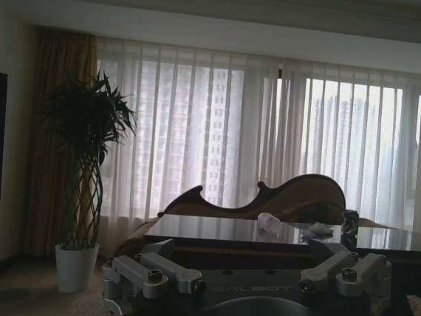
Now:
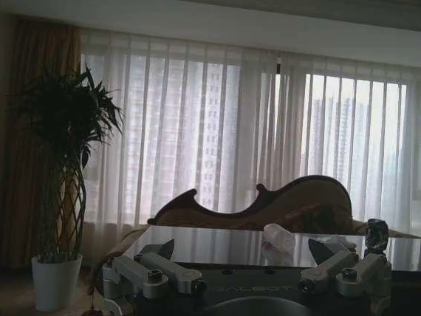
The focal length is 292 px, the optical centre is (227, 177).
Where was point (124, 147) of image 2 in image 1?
[136, 146]
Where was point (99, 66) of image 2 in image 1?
[114, 72]
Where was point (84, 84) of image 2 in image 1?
[102, 90]
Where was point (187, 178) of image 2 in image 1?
[194, 176]
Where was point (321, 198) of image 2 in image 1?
[317, 195]
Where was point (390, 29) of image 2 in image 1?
[382, 39]
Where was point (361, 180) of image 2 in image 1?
[357, 179]
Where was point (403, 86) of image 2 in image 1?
[399, 90]
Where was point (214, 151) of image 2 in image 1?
[219, 151]
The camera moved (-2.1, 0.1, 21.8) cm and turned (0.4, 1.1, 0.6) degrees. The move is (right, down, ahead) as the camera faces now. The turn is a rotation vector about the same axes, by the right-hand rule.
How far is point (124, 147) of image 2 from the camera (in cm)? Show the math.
In image 1: (136, 146)
Lens distortion: small
Corrected for the turn = (136, 146) rotated by (-0.4, -1.1, -0.6) degrees = (130, 149)
Parallax in x = 130 − 124 = 6 px, too small to triangulate
Estimated depth ≈ 285.2 cm
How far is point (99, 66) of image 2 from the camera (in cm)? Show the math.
In image 1: (114, 72)
Lens distortion: small
Corrected for the turn = (114, 72) rotated by (-0.4, -1.1, -0.6) degrees = (107, 75)
Parallax in y = 75 − 66 = 9 px, too small to triangulate
Estimated depth ≈ 282.3 cm
